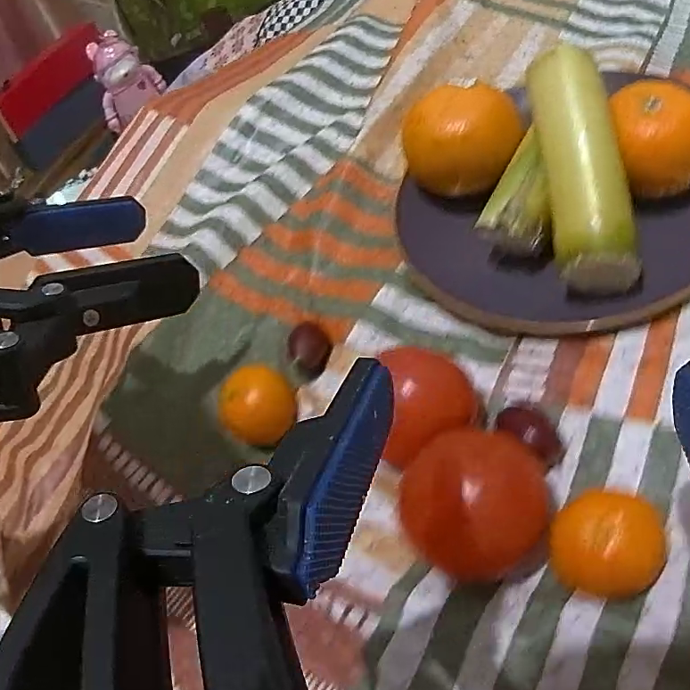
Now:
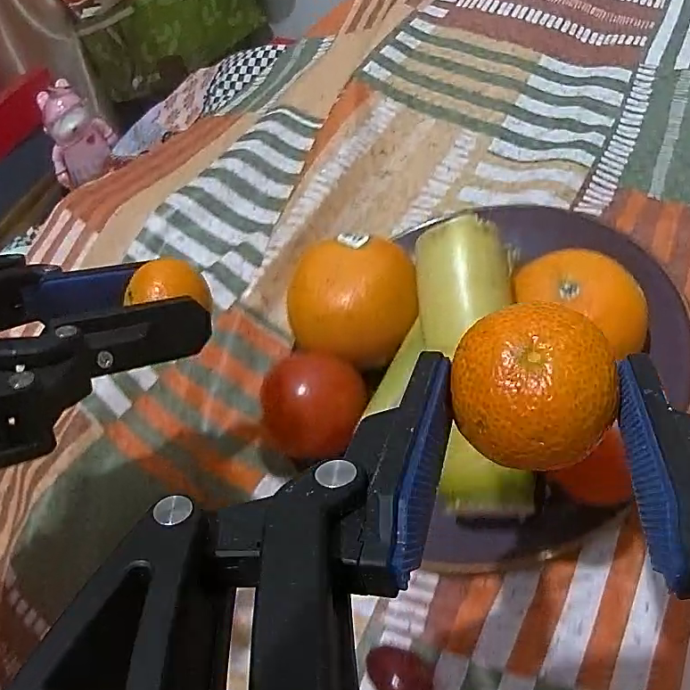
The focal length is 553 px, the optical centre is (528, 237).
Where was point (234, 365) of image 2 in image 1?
[343, 205]
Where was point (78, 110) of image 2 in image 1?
[129, 57]
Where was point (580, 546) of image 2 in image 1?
[681, 305]
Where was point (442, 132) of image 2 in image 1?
[515, 26]
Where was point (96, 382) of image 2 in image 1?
[199, 238]
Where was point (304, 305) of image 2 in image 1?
[421, 134]
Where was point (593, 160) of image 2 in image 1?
[649, 46]
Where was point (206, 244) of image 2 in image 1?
[297, 128]
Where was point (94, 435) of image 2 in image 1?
hidden
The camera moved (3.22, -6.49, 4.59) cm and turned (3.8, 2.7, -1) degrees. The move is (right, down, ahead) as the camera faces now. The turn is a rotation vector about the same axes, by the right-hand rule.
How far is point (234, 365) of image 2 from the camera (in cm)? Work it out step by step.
Same point in image 1: (343, 205)
Lens distortion: too large to triangulate
Estimated depth ~ 25.0 cm
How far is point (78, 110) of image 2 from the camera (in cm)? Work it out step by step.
Same point in image 1: (129, 57)
Lens distortion: too large to triangulate
Estimated depth ~ 70.0 cm
